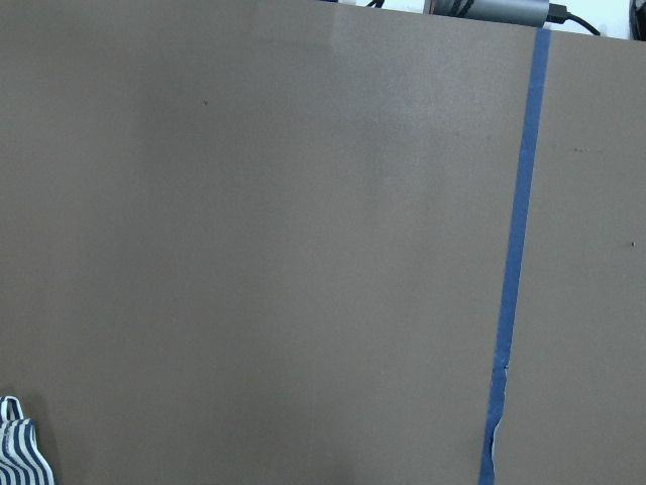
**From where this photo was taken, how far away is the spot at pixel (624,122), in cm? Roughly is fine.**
32 centimetres.

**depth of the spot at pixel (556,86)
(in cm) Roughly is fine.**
32 centimetres.

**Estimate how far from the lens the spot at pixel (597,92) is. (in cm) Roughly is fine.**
32 centimetres.

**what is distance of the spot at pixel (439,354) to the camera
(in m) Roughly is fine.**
0.31 metres.

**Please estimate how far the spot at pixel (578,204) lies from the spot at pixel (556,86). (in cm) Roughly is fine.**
8 centimetres.

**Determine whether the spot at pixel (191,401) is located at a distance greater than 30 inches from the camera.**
No.

